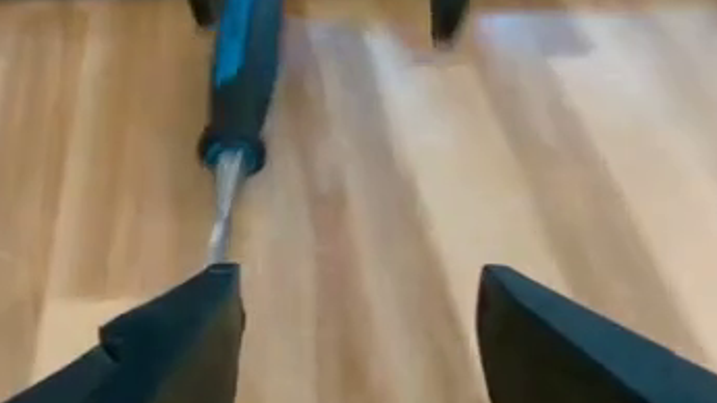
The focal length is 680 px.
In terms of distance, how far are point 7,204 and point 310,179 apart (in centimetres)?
14.1

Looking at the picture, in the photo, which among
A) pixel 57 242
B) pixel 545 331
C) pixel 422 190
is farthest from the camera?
pixel 422 190

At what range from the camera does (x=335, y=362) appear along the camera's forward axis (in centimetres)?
26.3

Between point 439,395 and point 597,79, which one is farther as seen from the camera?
point 597,79

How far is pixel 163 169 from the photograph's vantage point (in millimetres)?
317

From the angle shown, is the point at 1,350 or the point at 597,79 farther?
the point at 597,79

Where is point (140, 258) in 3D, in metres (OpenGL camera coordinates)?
(-0.094, -0.025, -0.282)

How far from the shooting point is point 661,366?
0.246ft

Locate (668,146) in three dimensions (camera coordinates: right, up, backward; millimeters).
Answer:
(157, 29, -365)

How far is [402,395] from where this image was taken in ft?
0.85

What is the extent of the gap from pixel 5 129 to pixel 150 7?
0.13 m

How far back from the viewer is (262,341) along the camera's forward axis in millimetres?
265

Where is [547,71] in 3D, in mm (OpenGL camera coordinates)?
(106, 74, -396)

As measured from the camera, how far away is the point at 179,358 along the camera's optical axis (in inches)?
2.77

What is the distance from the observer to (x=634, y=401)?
68 mm

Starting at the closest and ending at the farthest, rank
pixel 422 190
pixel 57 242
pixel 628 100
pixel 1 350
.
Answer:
1. pixel 1 350
2. pixel 57 242
3. pixel 422 190
4. pixel 628 100

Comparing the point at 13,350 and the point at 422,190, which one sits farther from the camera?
the point at 422,190

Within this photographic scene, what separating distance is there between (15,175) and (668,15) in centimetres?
40.0

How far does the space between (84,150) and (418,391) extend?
193mm

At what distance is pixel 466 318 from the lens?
0.28 m

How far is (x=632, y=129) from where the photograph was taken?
0.37 metres

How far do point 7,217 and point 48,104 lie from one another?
0.248 feet

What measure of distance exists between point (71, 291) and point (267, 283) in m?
0.08
